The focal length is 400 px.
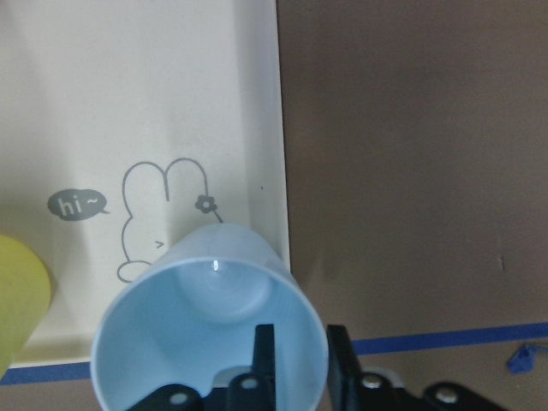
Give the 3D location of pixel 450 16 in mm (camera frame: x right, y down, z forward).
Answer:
(84, -92, 192)

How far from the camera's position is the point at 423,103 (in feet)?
0.66

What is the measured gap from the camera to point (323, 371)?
13.4 cm

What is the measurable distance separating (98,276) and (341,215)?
0.13 meters

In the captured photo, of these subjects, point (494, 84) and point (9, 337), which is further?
point (494, 84)

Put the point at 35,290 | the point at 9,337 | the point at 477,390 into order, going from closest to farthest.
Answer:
1. the point at 9,337
2. the point at 35,290
3. the point at 477,390

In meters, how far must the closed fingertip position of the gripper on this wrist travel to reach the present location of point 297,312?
0.01

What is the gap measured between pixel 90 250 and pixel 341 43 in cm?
16.1

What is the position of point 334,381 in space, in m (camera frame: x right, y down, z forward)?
(0.020, 0.061, 0.138)

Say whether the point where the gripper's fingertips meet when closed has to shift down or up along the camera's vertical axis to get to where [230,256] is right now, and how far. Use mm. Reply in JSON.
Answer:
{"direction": "up", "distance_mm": 41}

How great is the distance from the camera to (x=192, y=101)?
18.9 cm

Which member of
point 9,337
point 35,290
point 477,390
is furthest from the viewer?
point 477,390

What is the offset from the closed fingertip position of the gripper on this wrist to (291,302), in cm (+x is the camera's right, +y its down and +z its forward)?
(-0.6, -1.5, 1.7)

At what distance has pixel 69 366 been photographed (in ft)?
0.70

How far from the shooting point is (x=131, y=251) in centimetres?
20.3

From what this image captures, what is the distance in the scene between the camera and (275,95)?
19.1 centimetres

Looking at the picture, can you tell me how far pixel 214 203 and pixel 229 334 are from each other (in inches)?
2.61

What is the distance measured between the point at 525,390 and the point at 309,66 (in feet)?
0.77

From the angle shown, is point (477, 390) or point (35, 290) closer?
point (35, 290)

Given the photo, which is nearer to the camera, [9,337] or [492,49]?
[9,337]

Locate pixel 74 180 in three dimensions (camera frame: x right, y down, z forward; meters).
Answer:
(-0.099, -0.012, 0.193)

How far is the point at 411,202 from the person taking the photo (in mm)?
211

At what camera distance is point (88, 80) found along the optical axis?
0.18 meters

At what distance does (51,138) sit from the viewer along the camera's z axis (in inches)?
7.37

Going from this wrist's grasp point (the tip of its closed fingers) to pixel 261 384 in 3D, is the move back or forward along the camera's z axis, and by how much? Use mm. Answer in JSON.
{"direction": "back", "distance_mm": 48}

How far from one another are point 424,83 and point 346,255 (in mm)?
97

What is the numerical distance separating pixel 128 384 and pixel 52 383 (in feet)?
0.35
